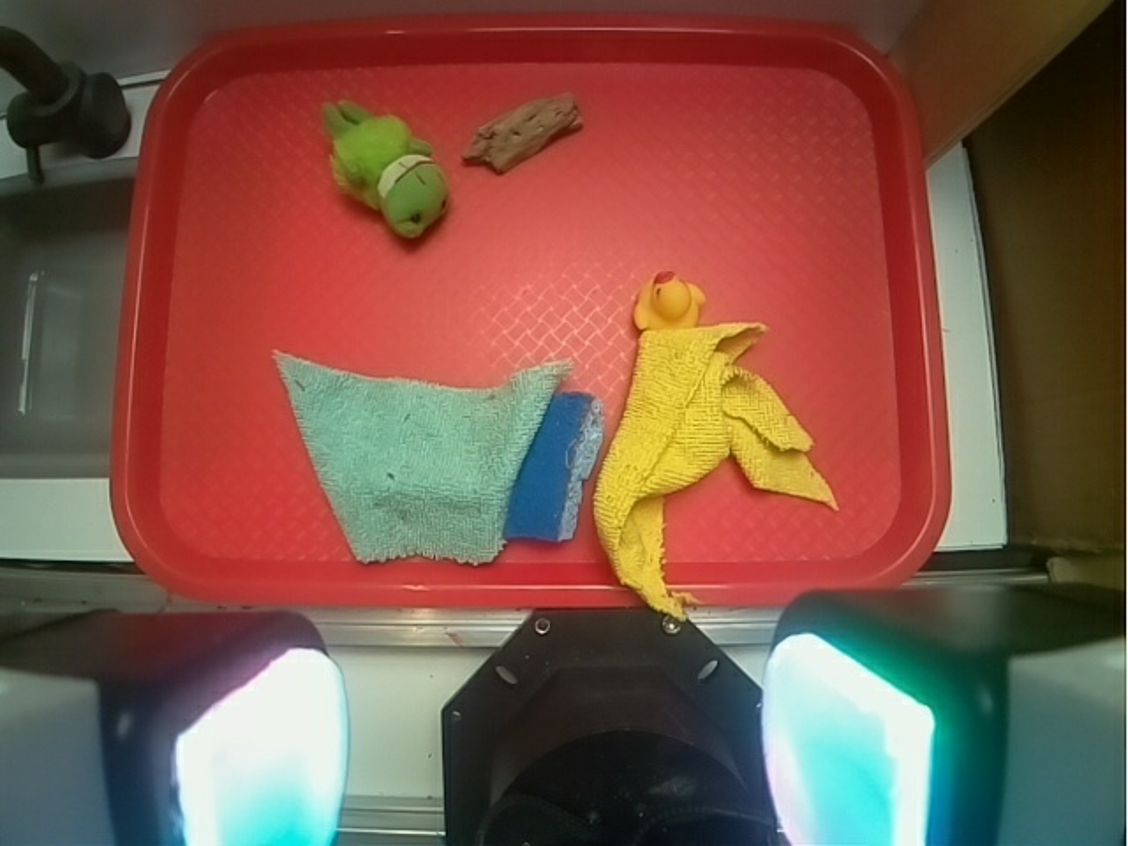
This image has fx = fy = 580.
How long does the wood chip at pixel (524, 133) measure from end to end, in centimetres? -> 6.6cm.
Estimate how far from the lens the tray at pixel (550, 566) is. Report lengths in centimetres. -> 28.6cm.
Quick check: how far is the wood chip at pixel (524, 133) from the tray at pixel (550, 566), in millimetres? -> 227mm.
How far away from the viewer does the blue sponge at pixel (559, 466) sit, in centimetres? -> 27.7cm.
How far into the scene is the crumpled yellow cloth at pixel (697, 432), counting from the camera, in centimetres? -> 27.5cm.
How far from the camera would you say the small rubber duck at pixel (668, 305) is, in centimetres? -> 28.1cm.
